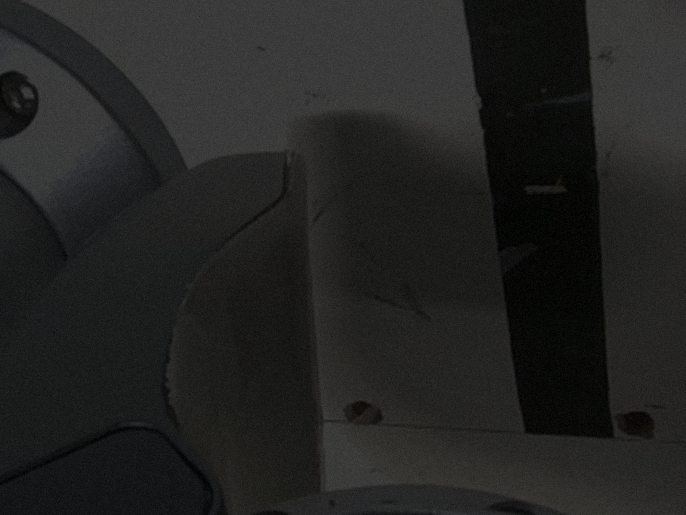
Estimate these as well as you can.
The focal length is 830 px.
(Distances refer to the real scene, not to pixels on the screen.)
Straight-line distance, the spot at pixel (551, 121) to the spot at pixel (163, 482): 11.0cm.
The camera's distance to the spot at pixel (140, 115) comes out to 17.1cm.
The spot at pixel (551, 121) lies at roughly 15.4cm from the camera.
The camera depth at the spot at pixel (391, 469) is 22.6cm.
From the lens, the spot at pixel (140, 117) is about 17.1cm away.
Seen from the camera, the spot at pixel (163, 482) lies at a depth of 6.8cm.
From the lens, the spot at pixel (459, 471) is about 21.9cm away.
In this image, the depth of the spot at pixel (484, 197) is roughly 16.7cm.
